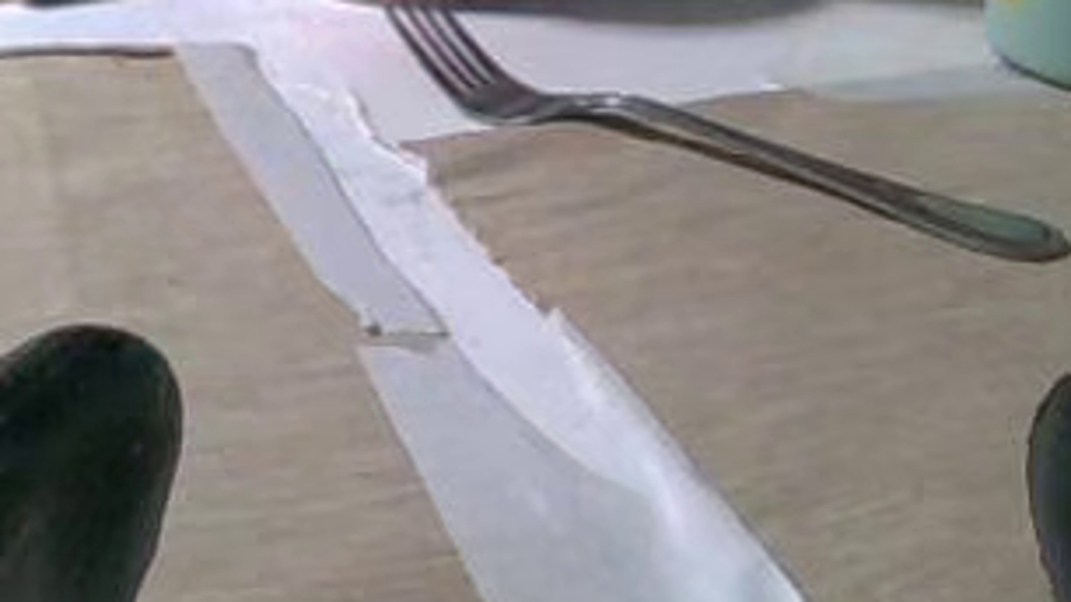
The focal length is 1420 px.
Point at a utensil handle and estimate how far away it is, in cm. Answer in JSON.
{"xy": [992, 232], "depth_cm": 32.6}
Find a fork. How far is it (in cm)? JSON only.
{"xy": [488, 92], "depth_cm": 40.2}
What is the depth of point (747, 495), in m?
0.239
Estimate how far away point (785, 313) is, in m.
0.294
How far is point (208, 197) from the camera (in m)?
0.340
